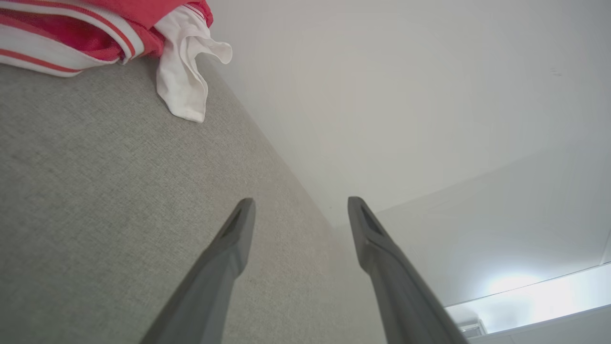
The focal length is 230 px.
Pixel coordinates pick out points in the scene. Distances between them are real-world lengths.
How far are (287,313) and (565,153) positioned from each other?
3.100ft

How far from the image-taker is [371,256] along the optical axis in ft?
0.256

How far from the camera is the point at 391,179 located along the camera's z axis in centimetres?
74.5

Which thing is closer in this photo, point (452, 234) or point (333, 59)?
point (333, 59)

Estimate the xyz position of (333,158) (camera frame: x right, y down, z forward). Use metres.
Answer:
(0.086, -0.074, 0.698)

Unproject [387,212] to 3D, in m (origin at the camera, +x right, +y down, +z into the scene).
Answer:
(0.299, 0.108, 0.849)

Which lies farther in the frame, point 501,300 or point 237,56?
point 501,300

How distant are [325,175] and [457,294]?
1.095 m

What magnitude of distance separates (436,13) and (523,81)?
0.298 metres

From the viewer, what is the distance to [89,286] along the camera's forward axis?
13.0 centimetres

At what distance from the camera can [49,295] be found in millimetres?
114

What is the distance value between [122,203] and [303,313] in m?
0.241

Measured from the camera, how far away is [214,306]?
0.064 m

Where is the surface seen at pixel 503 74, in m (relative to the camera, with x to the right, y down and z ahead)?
(0.483, -0.265, 0.544)

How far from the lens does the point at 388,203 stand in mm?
809

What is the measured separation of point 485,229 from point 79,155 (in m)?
1.148

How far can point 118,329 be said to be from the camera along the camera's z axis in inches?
5.32

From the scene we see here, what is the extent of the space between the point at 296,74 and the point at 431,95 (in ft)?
1.124

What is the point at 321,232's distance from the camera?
1.532ft

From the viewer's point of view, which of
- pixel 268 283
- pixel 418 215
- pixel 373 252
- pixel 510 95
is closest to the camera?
pixel 373 252

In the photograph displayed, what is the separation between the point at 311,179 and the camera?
0.750 meters

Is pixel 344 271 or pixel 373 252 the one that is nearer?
pixel 373 252

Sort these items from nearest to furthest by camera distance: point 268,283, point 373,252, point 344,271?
1. point 373,252
2. point 268,283
3. point 344,271
